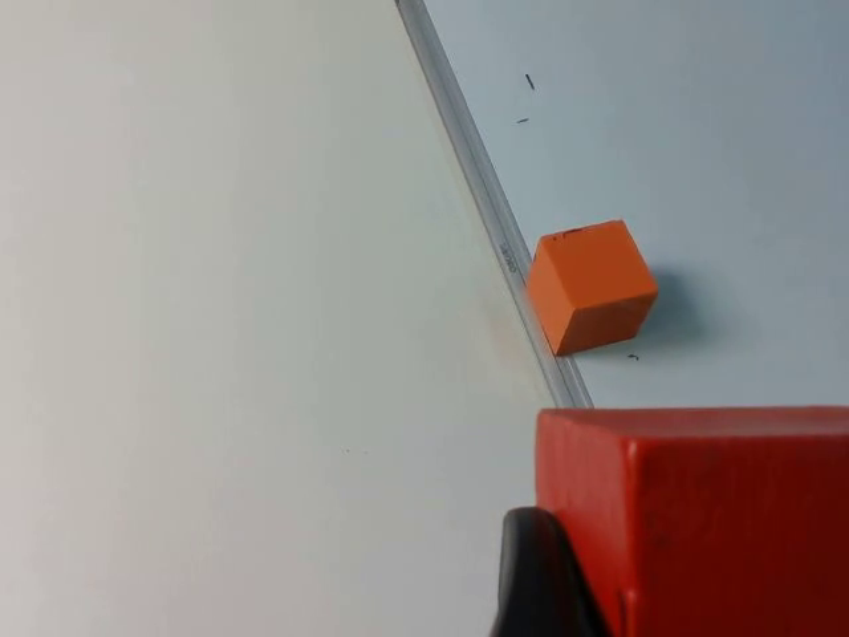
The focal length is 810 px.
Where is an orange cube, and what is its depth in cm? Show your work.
Position in the image: (590, 282)
Opposite edges: (577, 230), (606, 343)
Apparent span = √((606 - 577)² + (343 - 230)²) = 117 px
Actual span ≈ 6.6 cm
Distance from the camera = focal length × actual span / apparent span = 810 × 6.6 / 117 = 45.7 cm
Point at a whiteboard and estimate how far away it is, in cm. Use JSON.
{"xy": [687, 120], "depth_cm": 56.3}
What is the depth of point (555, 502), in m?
0.13
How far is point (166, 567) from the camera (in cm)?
39.2
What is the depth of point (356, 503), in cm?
41.3
